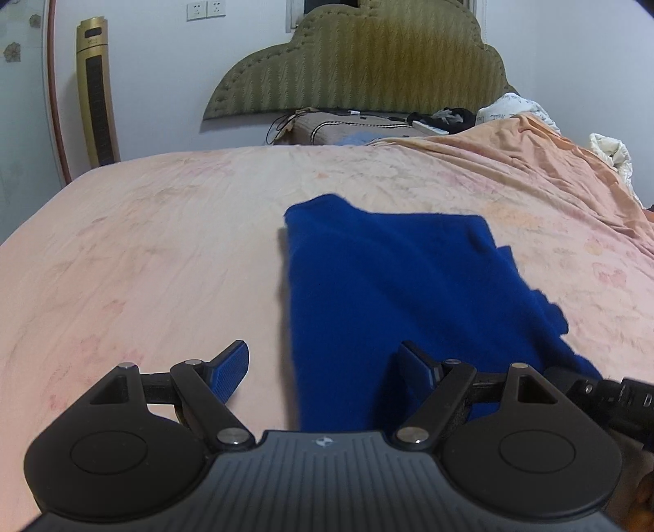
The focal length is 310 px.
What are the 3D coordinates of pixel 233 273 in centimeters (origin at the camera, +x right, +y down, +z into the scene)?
(-8.4, 0.1, 27.6)

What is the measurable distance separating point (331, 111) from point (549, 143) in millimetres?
994

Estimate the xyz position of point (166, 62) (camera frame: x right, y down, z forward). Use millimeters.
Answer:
(-692, -921, 980)

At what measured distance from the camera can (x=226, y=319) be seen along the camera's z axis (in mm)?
231

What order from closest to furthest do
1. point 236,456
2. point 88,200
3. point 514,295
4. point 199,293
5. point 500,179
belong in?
point 236,456 → point 514,295 → point 199,293 → point 88,200 → point 500,179

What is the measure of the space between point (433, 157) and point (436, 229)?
392 millimetres

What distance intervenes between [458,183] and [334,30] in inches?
44.95

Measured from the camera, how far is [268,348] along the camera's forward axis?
211mm

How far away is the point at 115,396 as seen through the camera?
0.073m

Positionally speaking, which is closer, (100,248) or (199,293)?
(199,293)

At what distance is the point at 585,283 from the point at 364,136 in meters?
0.787

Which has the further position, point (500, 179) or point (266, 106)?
point (266, 106)

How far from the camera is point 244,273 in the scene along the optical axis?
0.278 m

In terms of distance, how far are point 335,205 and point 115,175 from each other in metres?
0.512

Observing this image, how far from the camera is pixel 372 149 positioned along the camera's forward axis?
646mm

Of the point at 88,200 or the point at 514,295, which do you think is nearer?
the point at 514,295

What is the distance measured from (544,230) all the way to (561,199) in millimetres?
151

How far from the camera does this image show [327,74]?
1.227 metres

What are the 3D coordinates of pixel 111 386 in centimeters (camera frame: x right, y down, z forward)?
(-6.6, 3.5, 7.4)

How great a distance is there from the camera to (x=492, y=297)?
209 mm

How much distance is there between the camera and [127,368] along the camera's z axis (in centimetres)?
8.5

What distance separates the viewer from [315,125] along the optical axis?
1.070 meters

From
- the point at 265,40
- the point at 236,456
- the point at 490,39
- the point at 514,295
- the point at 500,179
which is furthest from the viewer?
the point at 490,39
